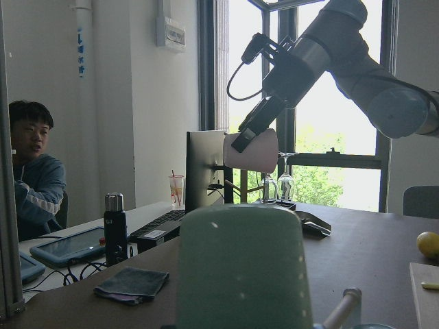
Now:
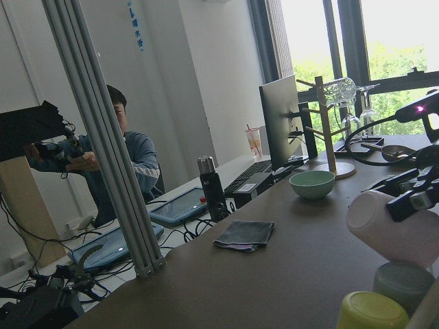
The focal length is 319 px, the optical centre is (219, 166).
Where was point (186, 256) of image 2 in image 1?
[55, 302]
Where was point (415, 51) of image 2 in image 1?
[335, 137]
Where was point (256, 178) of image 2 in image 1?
[167, 226]
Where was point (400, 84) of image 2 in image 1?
[318, 160]
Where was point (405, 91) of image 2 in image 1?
[322, 167]
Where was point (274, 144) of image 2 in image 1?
[191, 193]
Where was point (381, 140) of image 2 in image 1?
[294, 205]
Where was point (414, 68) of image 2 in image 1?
[332, 148]
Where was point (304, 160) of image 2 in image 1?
hidden
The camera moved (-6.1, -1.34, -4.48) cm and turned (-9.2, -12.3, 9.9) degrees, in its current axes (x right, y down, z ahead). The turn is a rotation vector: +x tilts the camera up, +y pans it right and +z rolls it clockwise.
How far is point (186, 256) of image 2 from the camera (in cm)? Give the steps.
Match in image 1: (55, 302)
Lens distortion: small
Without the rotation = (55, 302) rotated by (9.2, 12.3, -9.9) degrees = (158, 255)
Disparity in x = 158 - 186 = -28 px
Pixels from centre = 158 - 219 = -61 px
Depth = (focal length * move right - pixels from centre * move ahead) / disparity = (319 * (-6.1) - (-61) * (-4.48)) / (-28) = (-1945.9 - 273.28) / (-28) = -2219.18 / (-28) = 79.3 cm
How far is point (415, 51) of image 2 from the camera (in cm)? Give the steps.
Match in image 1: (335, 137)
Lens distortion: small
Without the rotation = (335, 137) rotated by (9.2, 12.3, -9.9) degrees = (413, 49)
Disparity in x = 413 - 415 = -2 px, too small to triangulate
Depth by eye: about 254.0 cm
